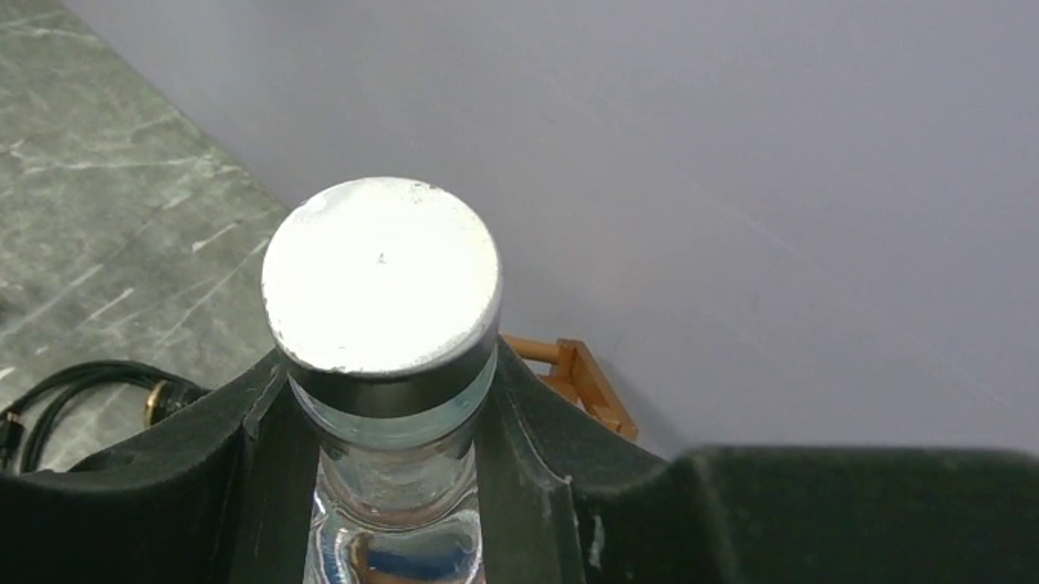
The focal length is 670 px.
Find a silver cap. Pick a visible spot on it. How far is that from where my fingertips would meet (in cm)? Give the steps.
Where the fingertips would meet: at (398, 338), depth ~ 14.9 cm
Silver cap: at (382, 274), depth ~ 9.0 cm
Ahead = object depth - fingertip depth = 9.0 - 14.9 = -5.9 cm
Right of the fingertips ~ 0.0 cm
Down from the fingertips ~ -1.6 cm
Distance = sqrt(ahead**2 + right**2 + down**2) = sqrt((-5.9)**2 + 0.0**2 + (-1.6)**2) = 6.1 cm
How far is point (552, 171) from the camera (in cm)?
39.8
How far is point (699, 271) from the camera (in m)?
0.359
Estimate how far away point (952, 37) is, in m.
0.228
